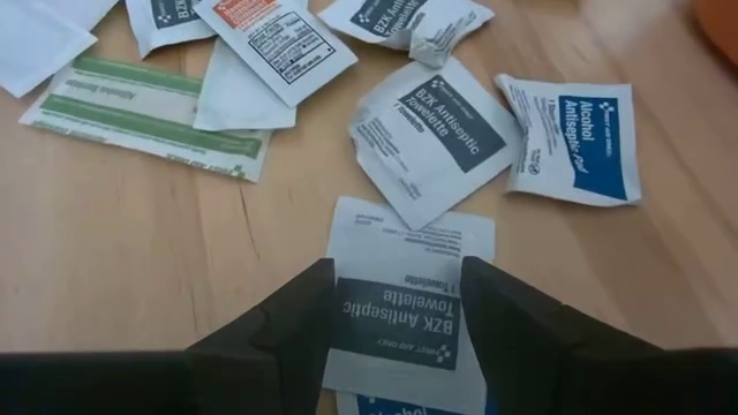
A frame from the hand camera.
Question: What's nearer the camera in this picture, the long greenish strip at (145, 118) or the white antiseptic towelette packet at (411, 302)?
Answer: the white antiseptic towelette packet

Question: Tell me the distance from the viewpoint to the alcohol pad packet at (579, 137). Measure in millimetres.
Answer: 127 mm

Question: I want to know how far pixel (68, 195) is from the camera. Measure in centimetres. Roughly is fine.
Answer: 12 cm

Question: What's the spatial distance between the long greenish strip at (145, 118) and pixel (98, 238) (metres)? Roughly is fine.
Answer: 0.04 m

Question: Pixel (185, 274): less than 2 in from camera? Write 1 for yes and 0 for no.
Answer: 0

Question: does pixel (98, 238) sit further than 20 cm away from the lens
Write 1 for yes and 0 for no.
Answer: 0

